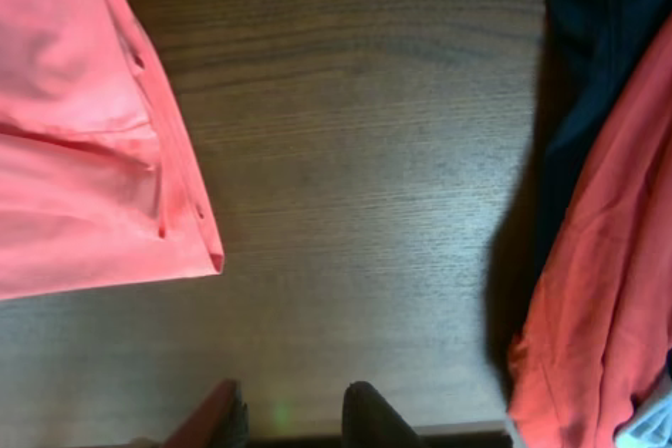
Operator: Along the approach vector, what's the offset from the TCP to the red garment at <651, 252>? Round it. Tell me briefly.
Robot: Approx. 0.13 m.
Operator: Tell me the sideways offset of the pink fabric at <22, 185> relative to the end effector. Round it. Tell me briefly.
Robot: Something like 0.15 m to the left.
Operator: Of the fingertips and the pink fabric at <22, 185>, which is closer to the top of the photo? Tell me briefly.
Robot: The pink fabric at <22, 185> is nearer the top of the photo than the fingertips.
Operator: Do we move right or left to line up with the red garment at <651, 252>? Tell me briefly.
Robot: Confirmed: right.
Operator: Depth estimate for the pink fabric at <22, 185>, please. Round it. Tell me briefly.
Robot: I'd estimate 0.26 m.
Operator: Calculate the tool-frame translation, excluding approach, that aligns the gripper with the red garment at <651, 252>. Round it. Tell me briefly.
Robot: It's 0.18 m to the right and 0.03 m down.
